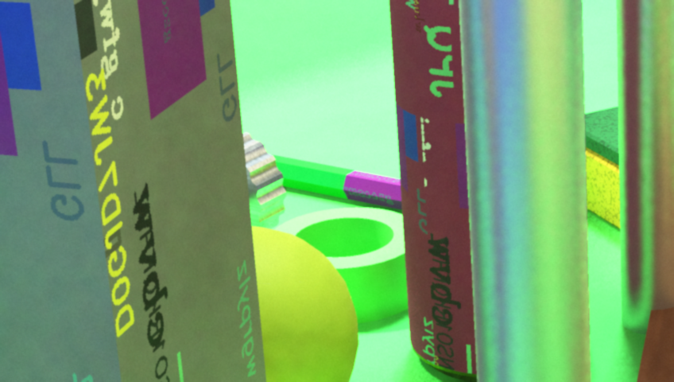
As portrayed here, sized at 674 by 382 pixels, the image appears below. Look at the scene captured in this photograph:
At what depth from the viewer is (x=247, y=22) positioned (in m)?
0.90

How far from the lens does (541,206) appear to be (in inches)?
11.81

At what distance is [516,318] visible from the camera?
1.010 feet

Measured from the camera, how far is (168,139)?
16.03 inches

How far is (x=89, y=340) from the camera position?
15.54 inches

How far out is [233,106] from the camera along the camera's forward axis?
437mm

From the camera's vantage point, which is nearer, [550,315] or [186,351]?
[550,315]

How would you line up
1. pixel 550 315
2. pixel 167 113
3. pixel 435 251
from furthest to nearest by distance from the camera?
pixel 435 251 → pixel 167 113 → pixel 550 315

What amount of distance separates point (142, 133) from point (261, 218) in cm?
23.8

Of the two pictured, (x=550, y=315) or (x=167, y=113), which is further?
(x=167, y=113)

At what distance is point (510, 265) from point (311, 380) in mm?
193

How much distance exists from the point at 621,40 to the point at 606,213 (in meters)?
0.12

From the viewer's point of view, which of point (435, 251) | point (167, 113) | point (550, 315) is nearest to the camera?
point (550, 315)

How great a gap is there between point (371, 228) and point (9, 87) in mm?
248

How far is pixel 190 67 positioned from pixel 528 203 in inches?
5.28

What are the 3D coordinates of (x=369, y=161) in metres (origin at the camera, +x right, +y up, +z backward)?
(0.012, 0.011, -0.714)

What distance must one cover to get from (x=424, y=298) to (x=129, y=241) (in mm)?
160

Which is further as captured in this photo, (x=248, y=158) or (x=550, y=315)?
(x=248, y=158)

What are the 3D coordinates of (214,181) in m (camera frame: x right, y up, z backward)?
(-0.028, 0.002, -0.430)

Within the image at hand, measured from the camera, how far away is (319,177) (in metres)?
0.68

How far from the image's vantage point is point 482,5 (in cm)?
29.0

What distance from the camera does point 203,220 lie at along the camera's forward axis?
42.6cm

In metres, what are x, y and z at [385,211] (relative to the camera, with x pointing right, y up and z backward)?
(0.016, -0.007, -0.616)
